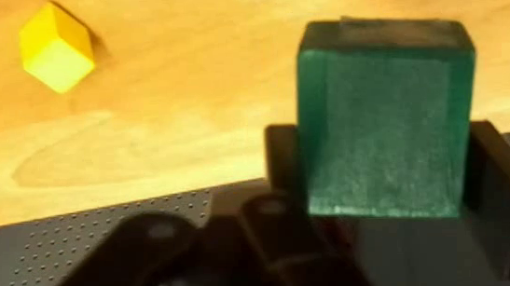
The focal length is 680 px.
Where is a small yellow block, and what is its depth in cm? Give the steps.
Position in the image: (57, 49)
Edge pixels: (27, 20), (85, 77)
Size in pixels = √((85 − 27)² + (77 − 20)²) = 81 px
Actual size ≈ 3.6 cm
Distance = focal length × actual size / size in pixels = 680 × 3.6 / 81 = 30.2 cm
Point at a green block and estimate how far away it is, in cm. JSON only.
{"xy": [385, 118], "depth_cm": 14.4}
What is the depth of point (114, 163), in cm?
37.0
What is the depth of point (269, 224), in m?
0.116
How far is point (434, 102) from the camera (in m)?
0.141
